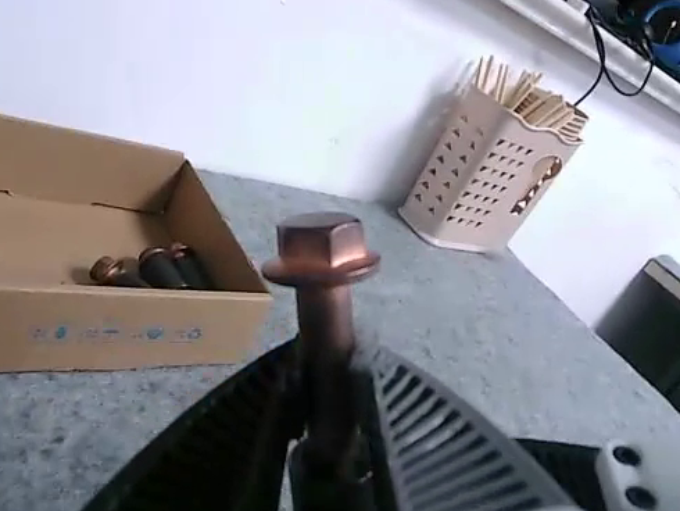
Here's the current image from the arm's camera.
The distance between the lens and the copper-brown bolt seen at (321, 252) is eleven centimetres.
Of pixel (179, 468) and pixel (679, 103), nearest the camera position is pixel (179, 468).
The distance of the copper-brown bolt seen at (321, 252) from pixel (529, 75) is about sixty-five centimetres.
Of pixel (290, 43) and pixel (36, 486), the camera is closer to pixel (36, 486).
